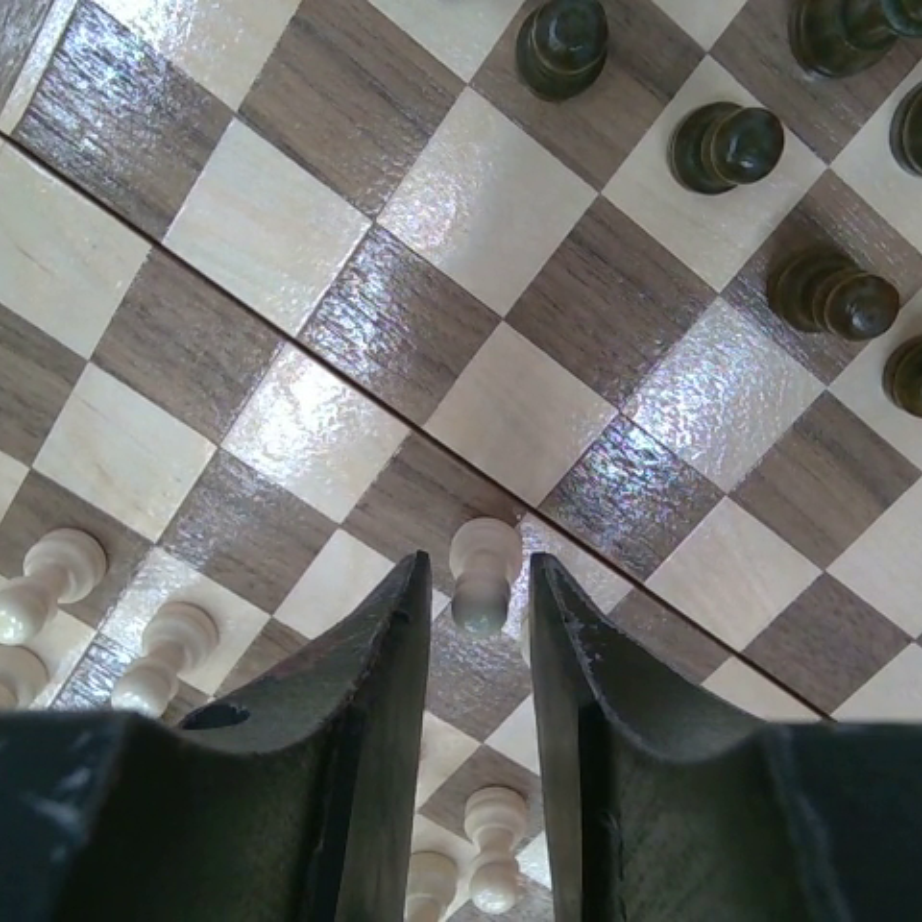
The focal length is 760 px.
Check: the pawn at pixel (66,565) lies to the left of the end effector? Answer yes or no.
Yes.
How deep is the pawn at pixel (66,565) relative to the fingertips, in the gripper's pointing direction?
0.007 m.
